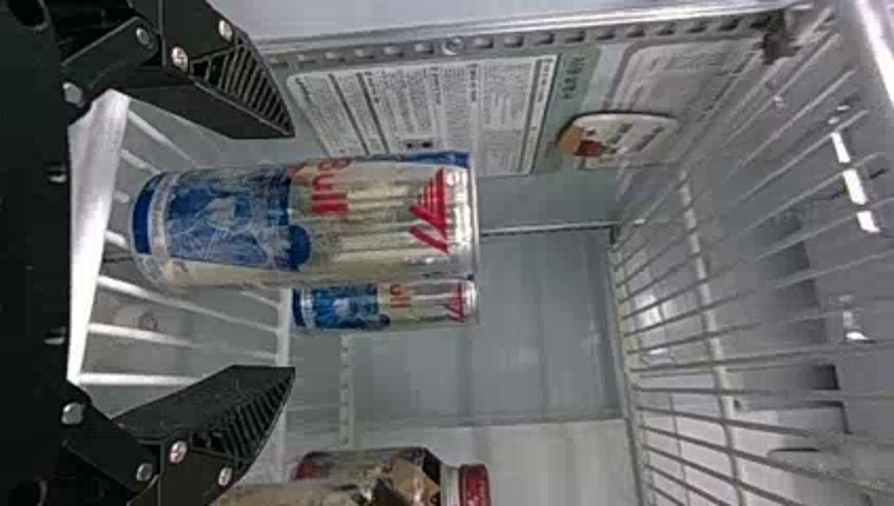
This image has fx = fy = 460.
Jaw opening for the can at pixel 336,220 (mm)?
Probably around 47 millimeters.
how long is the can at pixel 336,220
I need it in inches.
5.2 inches, roughly.
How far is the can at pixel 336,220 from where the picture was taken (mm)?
Its depth is about 168 millimeters.
